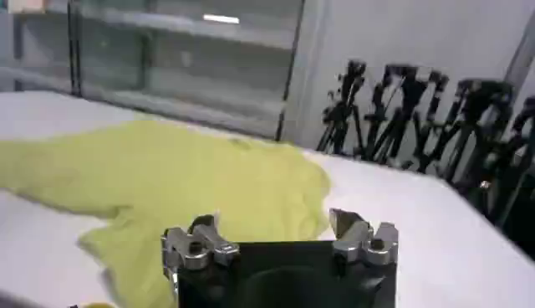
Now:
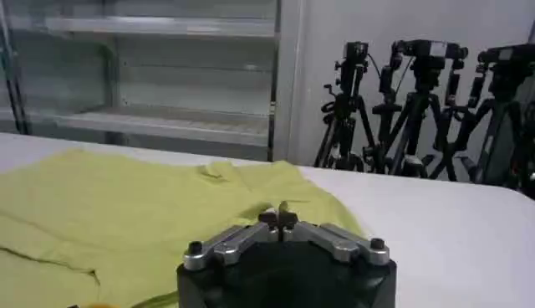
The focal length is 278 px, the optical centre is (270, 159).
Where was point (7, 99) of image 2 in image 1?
[68, 71]
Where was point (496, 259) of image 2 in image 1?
[405, 203]
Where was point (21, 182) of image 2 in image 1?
[123, 132]
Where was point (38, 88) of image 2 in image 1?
[92, 66]
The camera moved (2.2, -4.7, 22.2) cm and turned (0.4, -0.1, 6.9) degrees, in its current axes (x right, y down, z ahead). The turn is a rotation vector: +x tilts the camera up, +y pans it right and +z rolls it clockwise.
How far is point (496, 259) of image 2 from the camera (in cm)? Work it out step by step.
Match in image 1: (405, 203)
Lens distortion: small
With the camera's turn undone = (405, 203) rotated by (-0.4, 0.1, -6.9) degrees = (410, 188)
Parallax in x = 410 - 496 = -86 px
Pixels from centre = 410 - 270 = 140 px
Depth = (focal length * move right - pixels from centre * move ahead) / parallax = (278 * 2.2 - 140 * 22.2) / (-86) = (611.6 - 3108) / (-86) = -2496.4 / (-86) = 29.0 cm
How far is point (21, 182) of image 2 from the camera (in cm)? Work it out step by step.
Match in image 1: (123, 132)
Lens distortion: small
With the camera's turn undone = (123, 132) rotated by (-0.4, 0.1, -6.9) degrees = (122, 152)
Parallax in x = 122 - 21 = 101 px
Pixels from centre = 122 - 270 = -148 px
Depth = (focal length * move right - pixels from centre * move ahead) / parallax = (278 * 2.2 - (-148) * 22.2) / 101 = (611.6 - (-3285.6)) / 101 = 3897.2 / 101 = 38.6 cm
